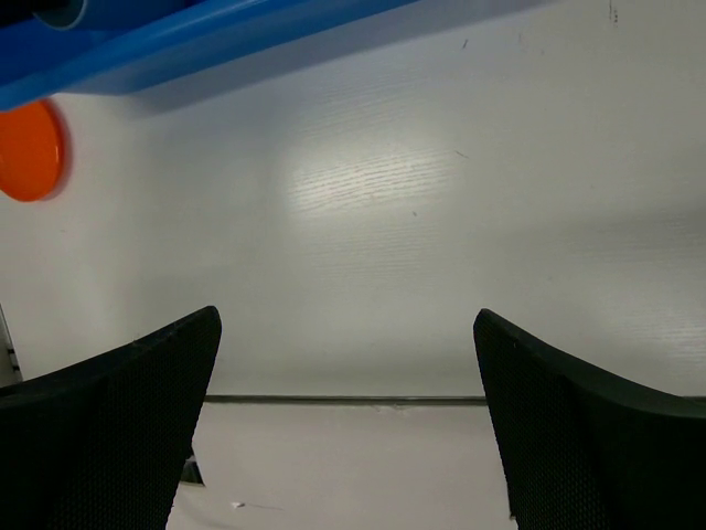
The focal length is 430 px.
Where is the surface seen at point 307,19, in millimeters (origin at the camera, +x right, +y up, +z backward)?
(-50, 217, -385)

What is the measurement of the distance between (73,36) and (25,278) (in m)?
0.375

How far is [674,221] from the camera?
1.191 ft

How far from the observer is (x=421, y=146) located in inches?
16.53

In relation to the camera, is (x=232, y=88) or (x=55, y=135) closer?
(x=232, y=88)

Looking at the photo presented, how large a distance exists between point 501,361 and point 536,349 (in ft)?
0.053

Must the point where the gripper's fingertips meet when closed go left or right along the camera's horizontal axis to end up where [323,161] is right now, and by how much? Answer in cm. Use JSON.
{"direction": "left", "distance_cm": 3.5}

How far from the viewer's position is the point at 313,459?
53.0 cm

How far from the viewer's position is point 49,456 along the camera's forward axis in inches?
2.72

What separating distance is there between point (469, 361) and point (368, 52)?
32.5cm

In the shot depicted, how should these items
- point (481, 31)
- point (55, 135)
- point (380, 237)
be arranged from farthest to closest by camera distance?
point (55, 135)
point (380, 237)
point (481, 31)

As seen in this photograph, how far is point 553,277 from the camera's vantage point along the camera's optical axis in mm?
404

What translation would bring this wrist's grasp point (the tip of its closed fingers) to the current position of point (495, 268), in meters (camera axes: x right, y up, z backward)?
(0.135, 0.012, -0.270)

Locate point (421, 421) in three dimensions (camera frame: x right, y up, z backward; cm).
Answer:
(6.5, -17.4, -47.2)

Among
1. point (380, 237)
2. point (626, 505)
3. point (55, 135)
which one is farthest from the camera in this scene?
point (55, 135)

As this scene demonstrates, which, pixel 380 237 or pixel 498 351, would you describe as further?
pixel 380 237

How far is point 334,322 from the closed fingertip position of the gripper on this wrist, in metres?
0.344

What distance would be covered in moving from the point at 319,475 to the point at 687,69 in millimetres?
555

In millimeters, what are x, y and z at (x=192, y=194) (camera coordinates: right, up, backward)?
(-205, 80, -518)

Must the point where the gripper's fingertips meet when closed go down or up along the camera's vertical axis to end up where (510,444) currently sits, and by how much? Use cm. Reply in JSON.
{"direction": "down", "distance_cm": 2.9}

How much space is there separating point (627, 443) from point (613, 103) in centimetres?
38.1

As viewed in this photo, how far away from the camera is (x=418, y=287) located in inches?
17.65

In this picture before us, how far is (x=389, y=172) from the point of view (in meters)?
0.435

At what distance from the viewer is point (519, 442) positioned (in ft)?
0.348

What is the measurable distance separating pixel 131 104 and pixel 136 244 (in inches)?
6.87

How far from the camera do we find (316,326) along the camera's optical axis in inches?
19.58

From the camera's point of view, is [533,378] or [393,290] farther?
[393,290]
